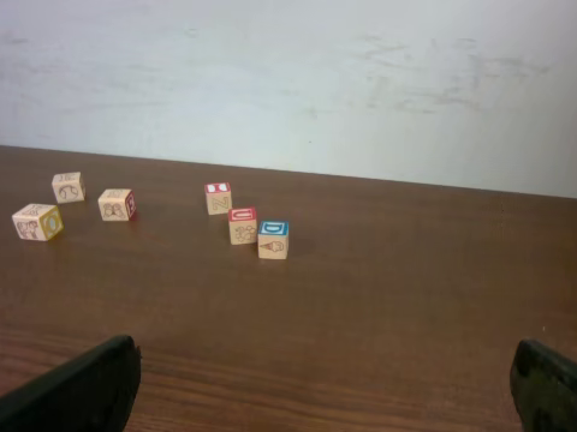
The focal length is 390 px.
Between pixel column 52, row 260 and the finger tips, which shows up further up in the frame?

Pixel column 52, row 260

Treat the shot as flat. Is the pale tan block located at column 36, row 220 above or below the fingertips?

Above

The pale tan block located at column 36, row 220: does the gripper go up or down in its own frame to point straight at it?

Down

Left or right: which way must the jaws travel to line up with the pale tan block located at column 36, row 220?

left

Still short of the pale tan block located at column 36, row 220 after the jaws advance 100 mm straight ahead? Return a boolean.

True

